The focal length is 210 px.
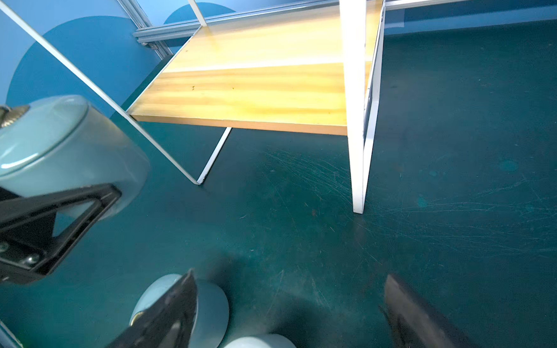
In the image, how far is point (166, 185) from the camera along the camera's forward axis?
0.44m

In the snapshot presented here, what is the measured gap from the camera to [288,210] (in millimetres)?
332

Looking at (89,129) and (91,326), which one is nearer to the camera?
(89,129)

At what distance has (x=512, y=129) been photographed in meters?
0.29

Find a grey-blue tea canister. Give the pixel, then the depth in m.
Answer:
(65, 143), 0.162 m

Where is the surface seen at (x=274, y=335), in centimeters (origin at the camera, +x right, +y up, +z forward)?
(-0.4, -16.6, 23.7)

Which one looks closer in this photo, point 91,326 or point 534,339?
point 534,339

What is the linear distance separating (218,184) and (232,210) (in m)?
0.07

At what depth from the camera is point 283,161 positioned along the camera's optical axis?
38.5 cm

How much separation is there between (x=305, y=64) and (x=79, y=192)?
0.23m

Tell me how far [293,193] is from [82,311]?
1.226ft

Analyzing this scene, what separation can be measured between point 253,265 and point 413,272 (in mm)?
203

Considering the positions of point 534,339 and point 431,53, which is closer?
point 534,339

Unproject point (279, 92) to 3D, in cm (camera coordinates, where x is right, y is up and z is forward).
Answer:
(0.2, 7.6, 21.1)

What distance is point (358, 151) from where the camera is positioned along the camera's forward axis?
0.18m

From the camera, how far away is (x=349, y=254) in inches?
10.79

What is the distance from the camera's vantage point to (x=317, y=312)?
0.25m

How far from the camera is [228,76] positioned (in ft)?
0.84
